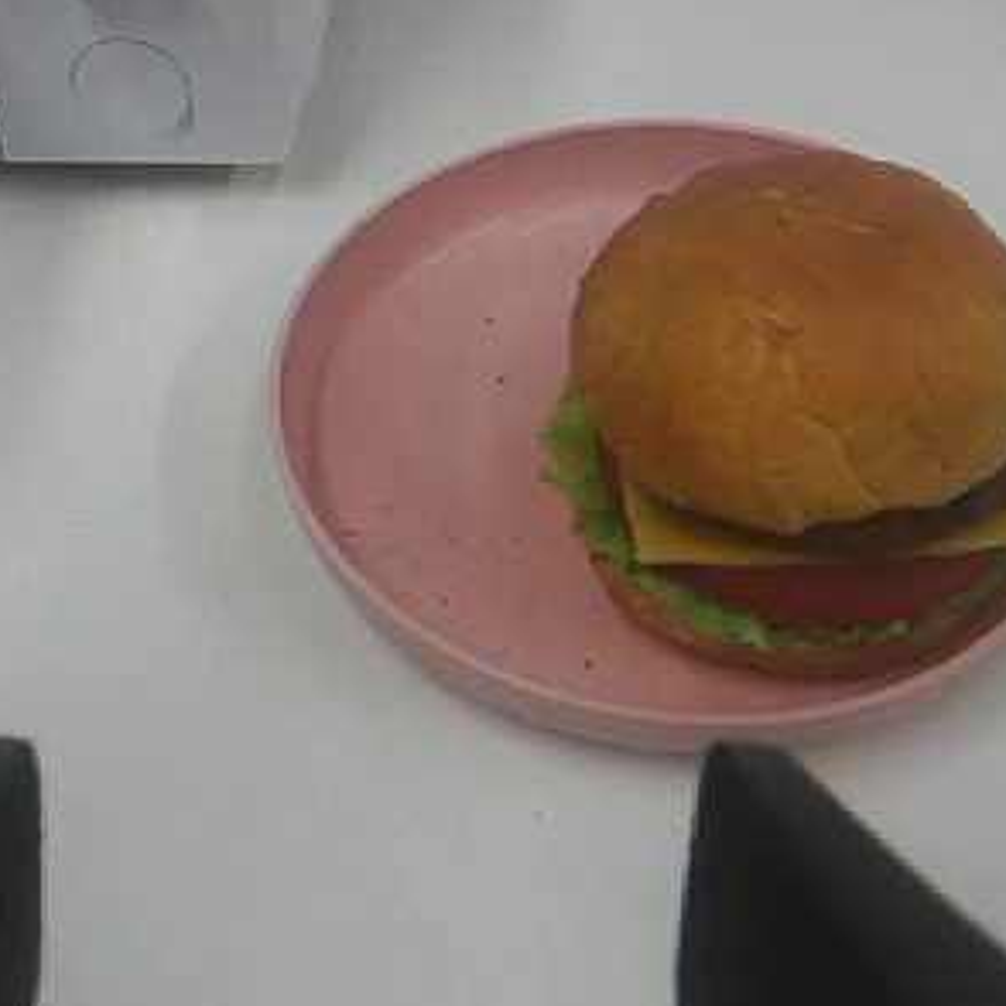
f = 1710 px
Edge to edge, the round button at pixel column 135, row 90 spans 3.4 cm.
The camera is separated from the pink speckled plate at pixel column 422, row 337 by 47.5 cm.
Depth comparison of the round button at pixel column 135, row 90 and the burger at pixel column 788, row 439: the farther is the round button.
